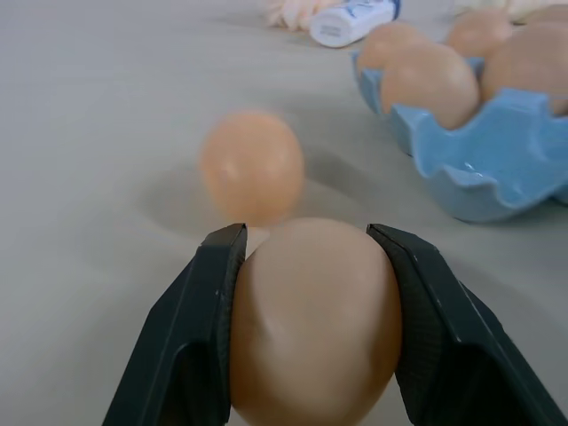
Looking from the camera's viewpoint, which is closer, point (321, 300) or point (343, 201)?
point (321, 300)

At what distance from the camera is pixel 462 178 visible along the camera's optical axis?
12.8 centimetres

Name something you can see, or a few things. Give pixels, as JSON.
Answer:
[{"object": "table", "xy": [133, 142]}]

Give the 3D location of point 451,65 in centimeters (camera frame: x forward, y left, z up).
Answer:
(15.3, -7.4, 6.6)

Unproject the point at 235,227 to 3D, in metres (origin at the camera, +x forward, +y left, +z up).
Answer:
(0.102, 0.014, -0.004)

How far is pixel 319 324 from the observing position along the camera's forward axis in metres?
0.068

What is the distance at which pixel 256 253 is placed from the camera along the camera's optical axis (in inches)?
3.30

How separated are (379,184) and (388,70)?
0.172ft

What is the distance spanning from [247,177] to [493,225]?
3.96 inches

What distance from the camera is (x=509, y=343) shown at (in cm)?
6.2

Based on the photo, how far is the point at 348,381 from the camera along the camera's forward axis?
6.5 cm

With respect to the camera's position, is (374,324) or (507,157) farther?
(507,157)

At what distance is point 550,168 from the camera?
130mm

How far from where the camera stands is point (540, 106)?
0.131m

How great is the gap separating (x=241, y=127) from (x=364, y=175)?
68mm

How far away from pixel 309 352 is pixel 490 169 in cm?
11.5

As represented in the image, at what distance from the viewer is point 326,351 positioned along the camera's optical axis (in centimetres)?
6.6

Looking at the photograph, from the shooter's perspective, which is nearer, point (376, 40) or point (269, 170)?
point (269, 170)
